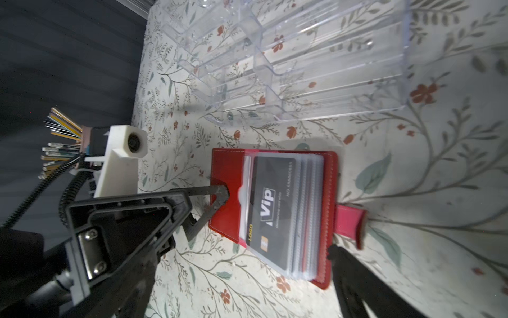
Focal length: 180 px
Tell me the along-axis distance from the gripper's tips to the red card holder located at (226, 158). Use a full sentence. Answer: The approach-axis offset between the TCP and the red card holder located at (226, 158) is 13.8 cm.
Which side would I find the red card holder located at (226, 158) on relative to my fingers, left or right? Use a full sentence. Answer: In the photo, the red card holder located at (226, 158) is found to the left of the gripper.
